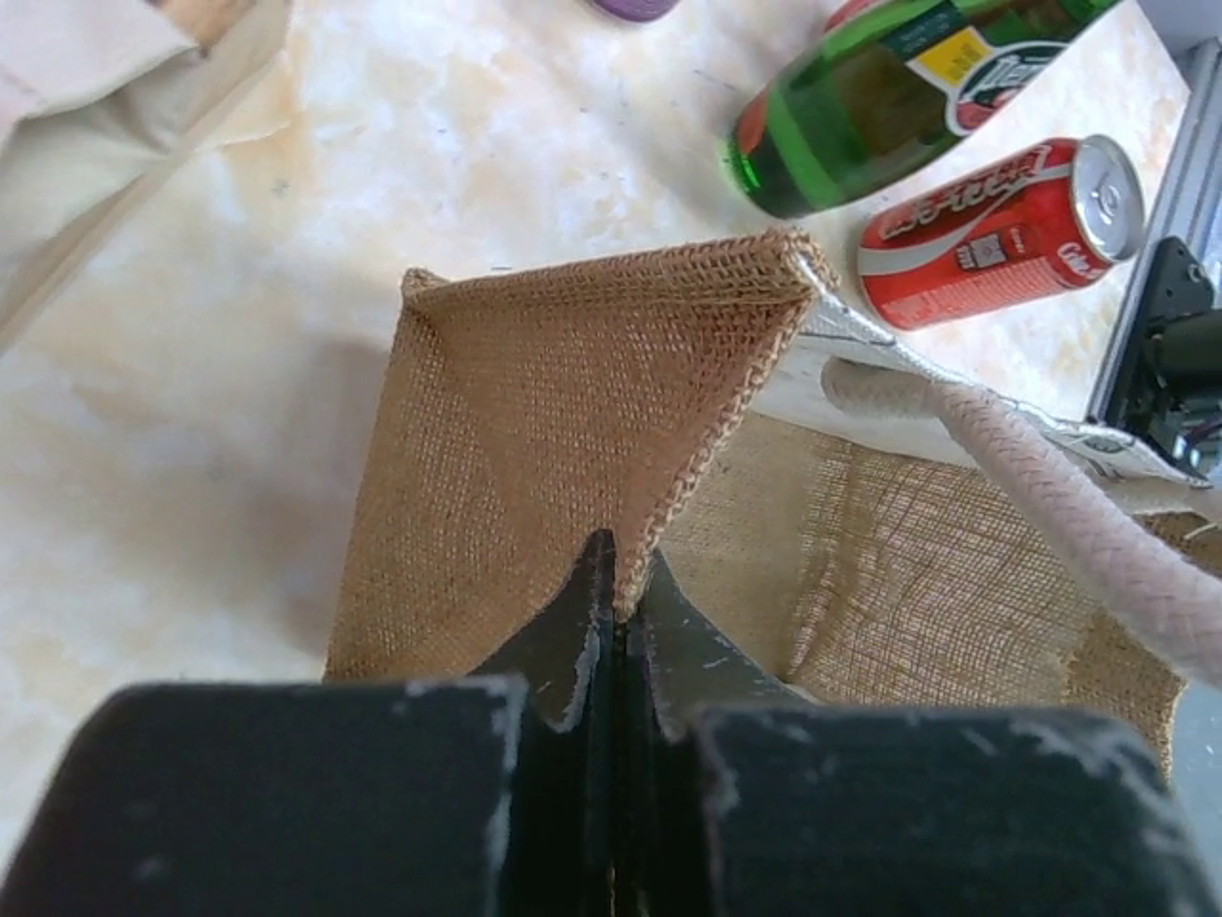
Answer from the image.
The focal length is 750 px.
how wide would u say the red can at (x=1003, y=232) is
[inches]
That'd be about 2.4 inches.
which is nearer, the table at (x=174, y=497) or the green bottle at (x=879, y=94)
It's the table.
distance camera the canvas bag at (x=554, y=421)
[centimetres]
15.3 centimetres, roughly.
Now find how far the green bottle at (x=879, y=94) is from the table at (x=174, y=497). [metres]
It comes to 0.287 metres.
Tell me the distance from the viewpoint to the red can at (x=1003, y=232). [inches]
I'd say 12.3 inches.
